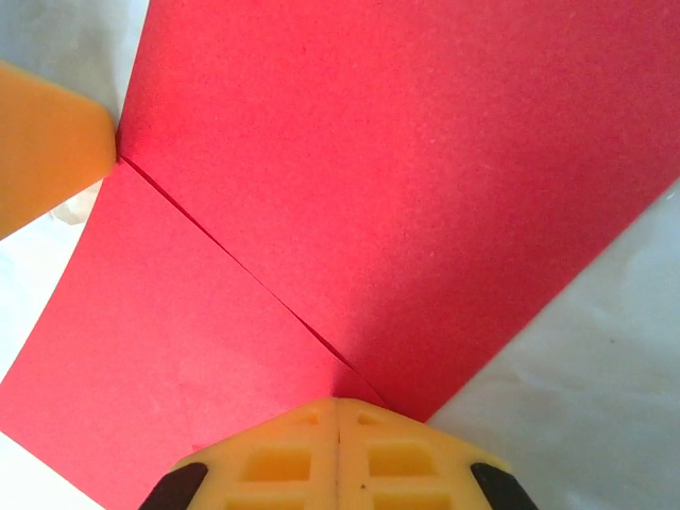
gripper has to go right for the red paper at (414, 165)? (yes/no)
Yes.

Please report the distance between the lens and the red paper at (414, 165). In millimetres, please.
67 millimeters.

